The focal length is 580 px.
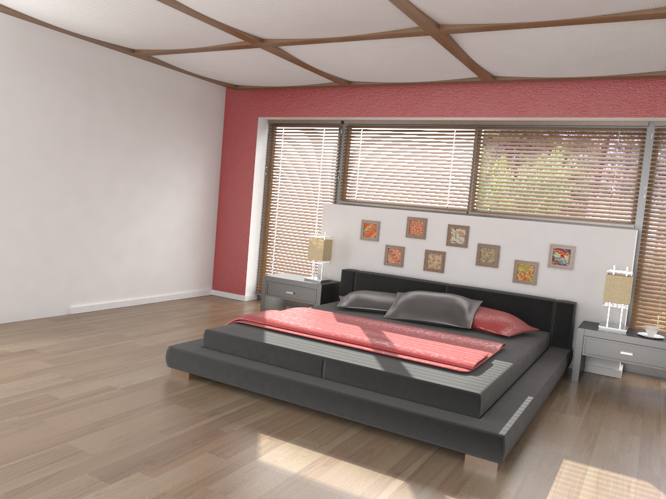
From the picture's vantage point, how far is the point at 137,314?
215 inches

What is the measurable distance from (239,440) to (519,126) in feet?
12.7

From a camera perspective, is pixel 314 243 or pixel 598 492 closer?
pixel 598 492

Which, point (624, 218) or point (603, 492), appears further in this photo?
point (624, 218)

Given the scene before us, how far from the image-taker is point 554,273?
4886 millimetres

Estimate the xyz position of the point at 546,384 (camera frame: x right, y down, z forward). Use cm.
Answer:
(135, 86, 367)

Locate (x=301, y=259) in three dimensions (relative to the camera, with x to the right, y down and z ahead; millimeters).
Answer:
(-353, 113, 6458)

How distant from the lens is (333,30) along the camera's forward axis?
3.84m

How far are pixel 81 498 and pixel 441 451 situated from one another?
167cm

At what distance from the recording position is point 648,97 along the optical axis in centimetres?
459

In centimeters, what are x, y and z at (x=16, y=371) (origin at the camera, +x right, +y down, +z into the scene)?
(-196, 76, 358)

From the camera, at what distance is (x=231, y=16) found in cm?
370

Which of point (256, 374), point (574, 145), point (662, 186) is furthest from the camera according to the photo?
point (574, 145)

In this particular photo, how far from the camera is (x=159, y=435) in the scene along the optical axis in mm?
2830

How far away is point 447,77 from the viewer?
16.3 feet

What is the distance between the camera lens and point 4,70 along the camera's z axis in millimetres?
4497

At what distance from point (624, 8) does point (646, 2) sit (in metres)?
0.11

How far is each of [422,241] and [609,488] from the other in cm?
306

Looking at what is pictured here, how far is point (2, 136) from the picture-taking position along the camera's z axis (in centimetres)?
454

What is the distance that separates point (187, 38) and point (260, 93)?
7.14 ft

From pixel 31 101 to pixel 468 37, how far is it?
3.48 m

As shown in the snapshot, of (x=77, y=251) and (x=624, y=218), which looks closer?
(x=624, y=218)

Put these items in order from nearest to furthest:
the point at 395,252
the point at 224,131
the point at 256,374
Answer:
the point at 256,374, the point at 395,252, the point at 224,131
